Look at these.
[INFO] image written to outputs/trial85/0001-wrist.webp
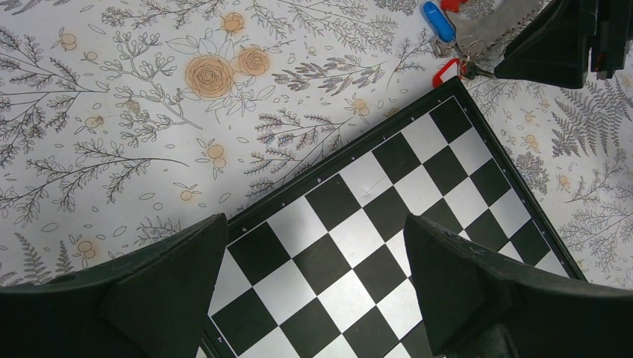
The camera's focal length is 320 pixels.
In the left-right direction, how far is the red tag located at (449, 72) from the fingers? 0.140 m to the right, roughly.
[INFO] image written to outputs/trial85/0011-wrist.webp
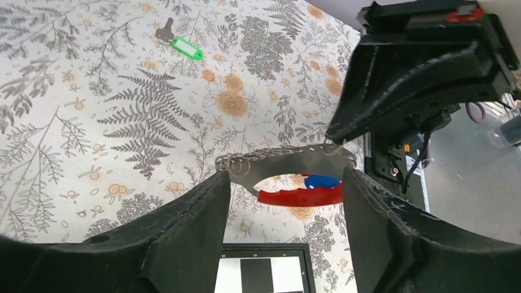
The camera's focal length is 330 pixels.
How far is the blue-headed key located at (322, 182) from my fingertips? 0.130 m away.
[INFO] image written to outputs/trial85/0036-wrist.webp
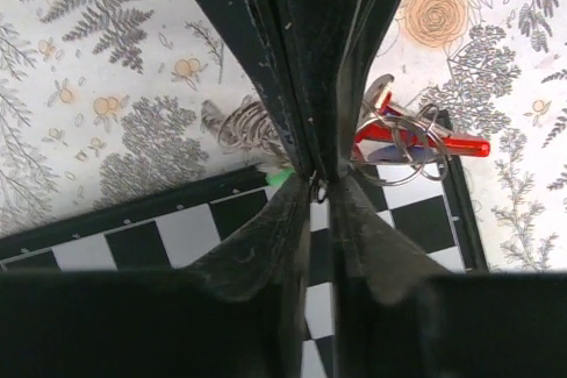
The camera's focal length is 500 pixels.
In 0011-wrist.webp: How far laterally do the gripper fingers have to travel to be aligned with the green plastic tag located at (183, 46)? 0.158 m to the left or so.
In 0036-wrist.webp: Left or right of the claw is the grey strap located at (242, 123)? Hmm, left.
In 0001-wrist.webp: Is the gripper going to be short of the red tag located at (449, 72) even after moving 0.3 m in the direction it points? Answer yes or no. no
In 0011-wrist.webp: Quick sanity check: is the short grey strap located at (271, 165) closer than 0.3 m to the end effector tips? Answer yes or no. yes
